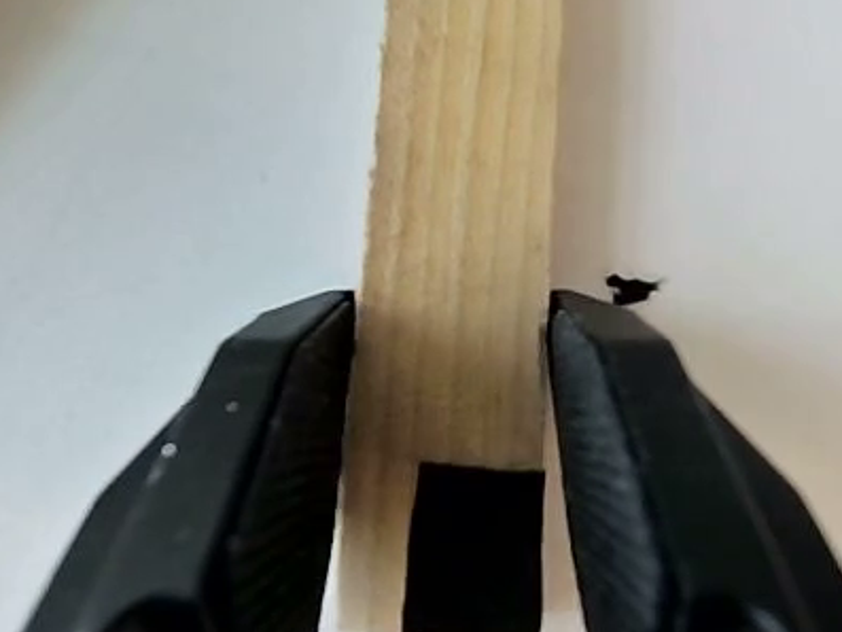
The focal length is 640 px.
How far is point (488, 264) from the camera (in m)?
0.094
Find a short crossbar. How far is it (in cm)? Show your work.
Pixel: (465, 47)
Edges: (372, 179), (553, 185)
Size in the image = √((553 - 372)² + (185 - 179)²) = 181 px
True size ≈ 2.7 cm
Distance from the camera = focal length × true size / size in the image = 640 × 2.7 / 181 = 9.5 cm
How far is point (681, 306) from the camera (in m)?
0.109
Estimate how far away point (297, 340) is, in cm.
7.6
